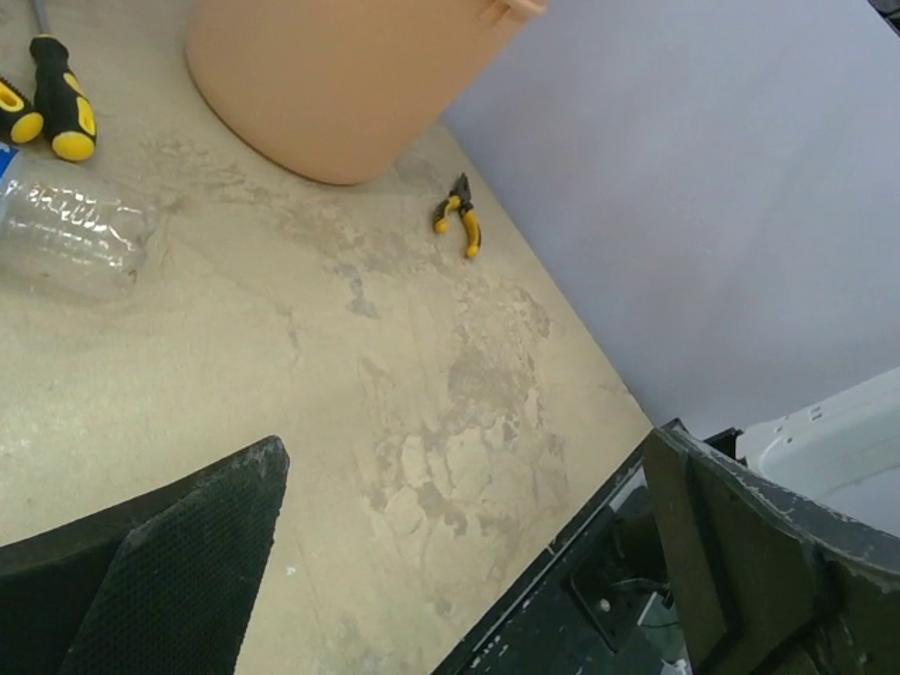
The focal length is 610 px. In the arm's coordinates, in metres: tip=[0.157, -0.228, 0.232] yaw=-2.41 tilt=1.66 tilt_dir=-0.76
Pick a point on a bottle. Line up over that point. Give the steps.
Bottle: at (20, 210)
Where the gripper would land: below the image
Error right in the image: about -0.149 m
Error up in the image: about 0.158 m
Image right, in the arm's axes = (cos(yaw), sin(yaw)) = (cos(-2.41), sin(-2.41)) = (-0.744, -0.668)
Image up, in the arm's axes = (-sin(yaw), cos(yaw)) = (0.668, -0.744)
Move = error right * image right + error up * image up = -0.149 * (-0.744, -0.668) + 0.158 * (0.668, -0.744) = (0.216, -0.018) m
New position = tip + move = (0.157, -0.228) + (0.216, -0.018) = (0.373, -0.246) m
Length of the move = sqrt(0.216^2 + (-0.018)^2) = 0.217 m
Already lined up (within 0.02 m)? 0.217 >= 0.02, so no
